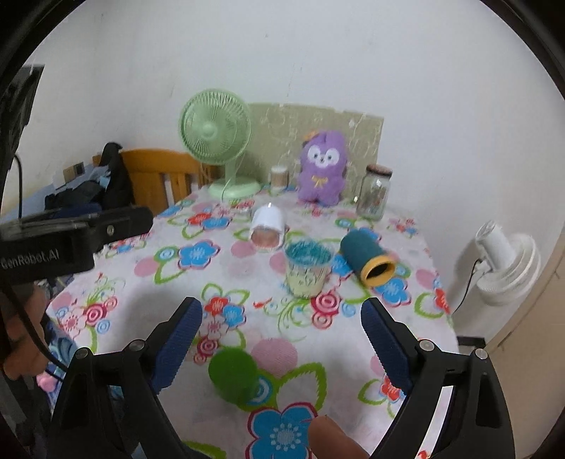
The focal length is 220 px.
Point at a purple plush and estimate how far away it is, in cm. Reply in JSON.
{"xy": [324, 155], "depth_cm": 57.5}
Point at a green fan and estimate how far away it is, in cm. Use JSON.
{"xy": [214, 125], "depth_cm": 47.8}
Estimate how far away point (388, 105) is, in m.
0.500
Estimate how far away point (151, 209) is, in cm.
96.6
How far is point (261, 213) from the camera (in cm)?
41.9
